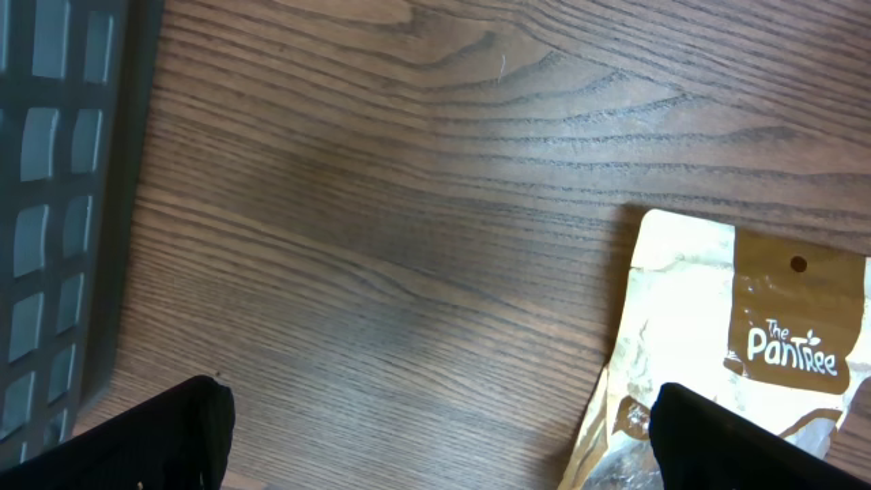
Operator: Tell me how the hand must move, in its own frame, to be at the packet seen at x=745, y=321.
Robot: Right by 13.9 centimeters, then down by 4.5 centimeters, then forward by 9.2 centimeters
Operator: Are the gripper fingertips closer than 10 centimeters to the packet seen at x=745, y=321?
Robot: Nope
